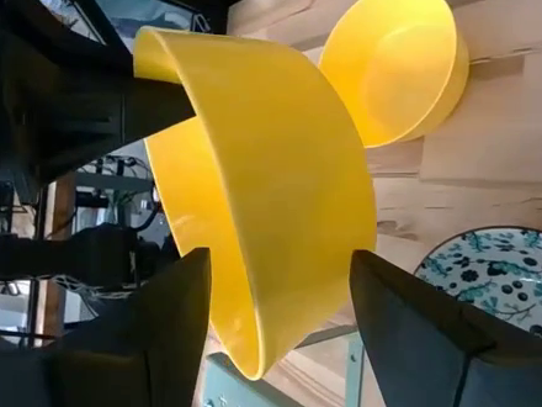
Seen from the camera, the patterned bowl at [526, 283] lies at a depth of 246 mm.
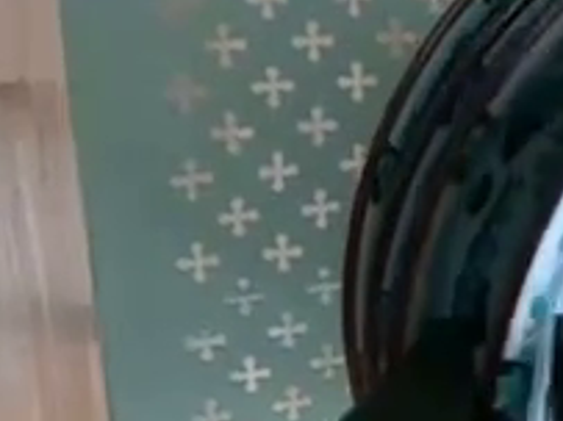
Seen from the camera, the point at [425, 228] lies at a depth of 103 mm.
